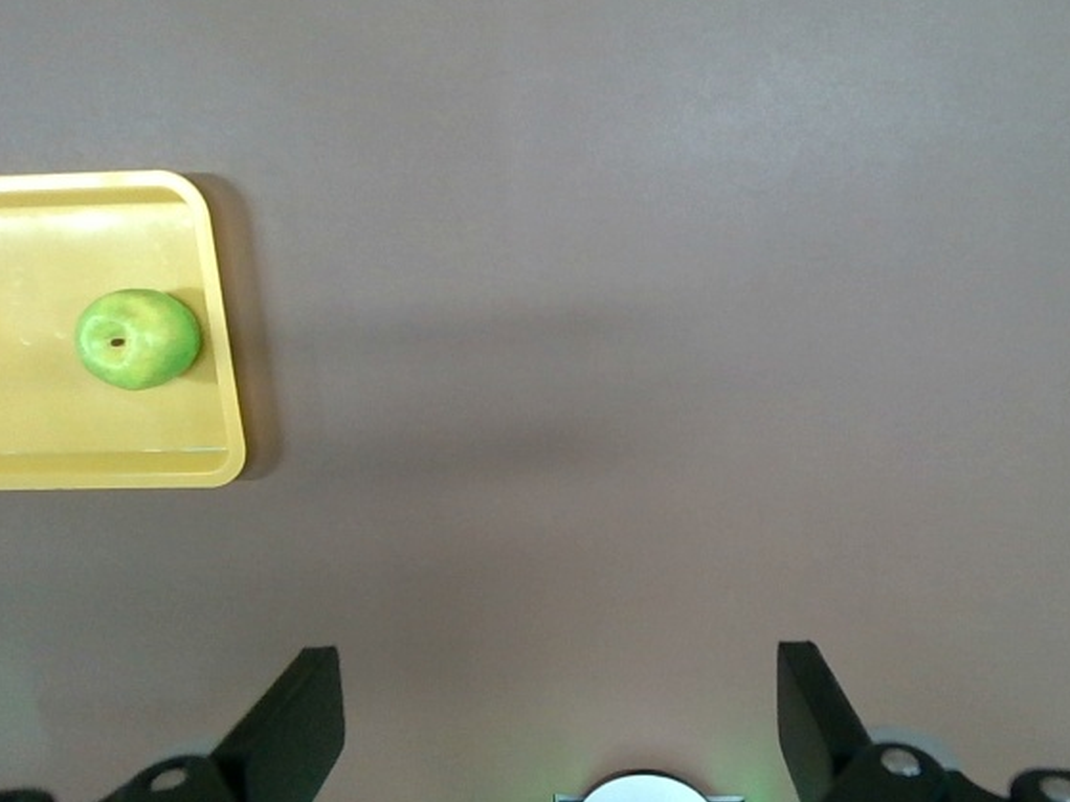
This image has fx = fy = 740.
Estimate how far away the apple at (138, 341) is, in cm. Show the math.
True size ~ 7.8 cm
Edge pixels: (138, 289), (138, 389)
Apparent size = 389 - 289 = 100 px
Depth = focal length * true size / apparent size = 740 * 7.8 / 100 = 57.7 cm
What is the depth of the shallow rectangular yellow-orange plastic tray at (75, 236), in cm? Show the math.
True size ~ 26.7 cm
Edge pixels: (114, 173), (119, 487)
Apparent size = sqrt((119 - 114)**2 + (487 - 173)**2) = 314 px
Depth = focal length * true size / apparent size = 740 * 26.7 / 314 = 62.9 cm
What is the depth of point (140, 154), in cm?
59.6
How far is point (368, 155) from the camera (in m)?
0.587
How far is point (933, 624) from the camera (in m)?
0.658
